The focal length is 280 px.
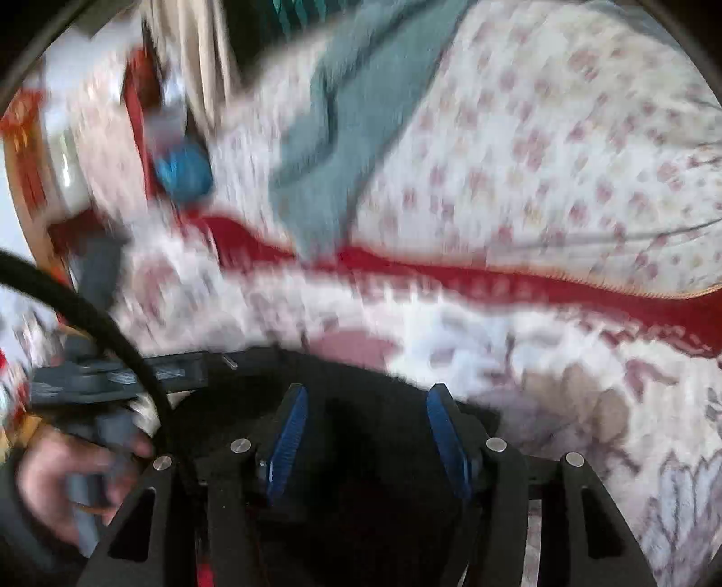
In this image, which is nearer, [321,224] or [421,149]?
[421,149]

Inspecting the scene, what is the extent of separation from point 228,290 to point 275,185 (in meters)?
0.270

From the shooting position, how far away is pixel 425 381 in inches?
8.17

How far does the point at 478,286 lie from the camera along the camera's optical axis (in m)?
0.316

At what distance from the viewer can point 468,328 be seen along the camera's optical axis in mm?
249

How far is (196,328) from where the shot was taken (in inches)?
14.04

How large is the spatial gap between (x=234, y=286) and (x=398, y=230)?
30.0 centimetres

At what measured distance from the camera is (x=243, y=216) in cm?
63.0

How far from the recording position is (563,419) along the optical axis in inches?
5.58

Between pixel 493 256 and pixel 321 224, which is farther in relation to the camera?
pixel 321 224

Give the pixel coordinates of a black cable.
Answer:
(90, 316)

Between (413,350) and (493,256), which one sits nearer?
(413,350)

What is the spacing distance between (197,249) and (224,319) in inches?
12.71

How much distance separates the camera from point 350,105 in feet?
1.380

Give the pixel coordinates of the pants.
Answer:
(366, 434)

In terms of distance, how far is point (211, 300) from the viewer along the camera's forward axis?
0.430 meters

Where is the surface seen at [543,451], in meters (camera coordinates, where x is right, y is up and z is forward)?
(0.110, -0.079, 0.130)

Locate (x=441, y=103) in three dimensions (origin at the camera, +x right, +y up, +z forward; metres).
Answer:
(0.130, 0.362, 0.347)

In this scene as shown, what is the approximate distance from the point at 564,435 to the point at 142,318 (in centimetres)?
63.6
